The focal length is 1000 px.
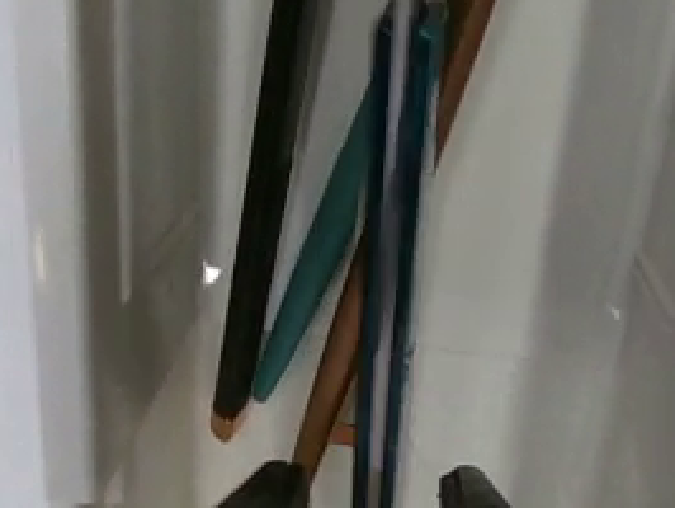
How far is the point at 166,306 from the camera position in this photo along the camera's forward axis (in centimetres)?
16.4

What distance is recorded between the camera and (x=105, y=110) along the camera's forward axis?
0.412 ft

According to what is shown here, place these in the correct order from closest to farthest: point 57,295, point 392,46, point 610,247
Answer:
point 57,295 → point 392,46 → point 610,247

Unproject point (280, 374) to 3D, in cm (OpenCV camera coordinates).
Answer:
(-1.0, 2.3, 18.4)

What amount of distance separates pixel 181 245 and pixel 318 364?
3.5 centimetres

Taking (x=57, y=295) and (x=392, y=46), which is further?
(x=392, y=46)

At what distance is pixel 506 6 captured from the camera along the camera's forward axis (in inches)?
6.38

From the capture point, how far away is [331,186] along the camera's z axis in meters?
0.170

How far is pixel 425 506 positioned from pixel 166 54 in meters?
0.104

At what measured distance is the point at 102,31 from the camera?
0.122 m

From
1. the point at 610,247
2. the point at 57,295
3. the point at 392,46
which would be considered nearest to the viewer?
the point at 57,295

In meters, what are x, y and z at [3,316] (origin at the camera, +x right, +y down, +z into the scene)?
(-0.064, 0.012, 0.194)

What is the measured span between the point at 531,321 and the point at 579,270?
0.043ft

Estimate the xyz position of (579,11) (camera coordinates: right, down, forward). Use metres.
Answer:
(0.039, -0.039, 0.162)

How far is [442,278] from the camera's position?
179 mm

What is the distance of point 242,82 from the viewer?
17.0 centimetres

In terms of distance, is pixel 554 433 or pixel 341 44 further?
pixel 554 433

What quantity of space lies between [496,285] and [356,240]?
2.9 centimetres

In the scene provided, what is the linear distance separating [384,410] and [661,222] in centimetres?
5.7

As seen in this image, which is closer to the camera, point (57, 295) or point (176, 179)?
point (57, 295)

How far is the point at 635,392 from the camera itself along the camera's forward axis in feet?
0.572

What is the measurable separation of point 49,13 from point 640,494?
0.117 m

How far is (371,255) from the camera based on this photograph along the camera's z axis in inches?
6.39
